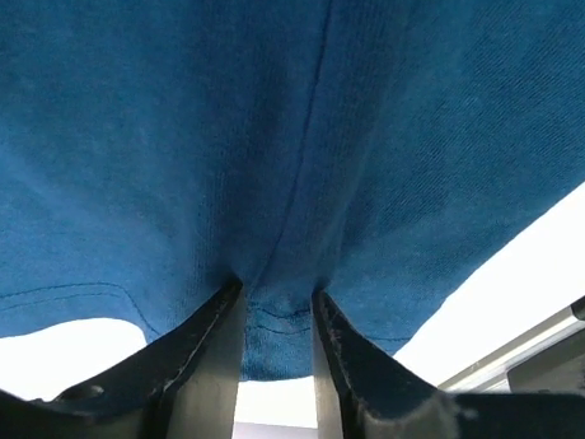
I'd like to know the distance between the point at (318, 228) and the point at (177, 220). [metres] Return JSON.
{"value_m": 0.036}
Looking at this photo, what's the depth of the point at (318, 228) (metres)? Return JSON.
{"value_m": 0.125}
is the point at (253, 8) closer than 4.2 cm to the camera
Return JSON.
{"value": false}
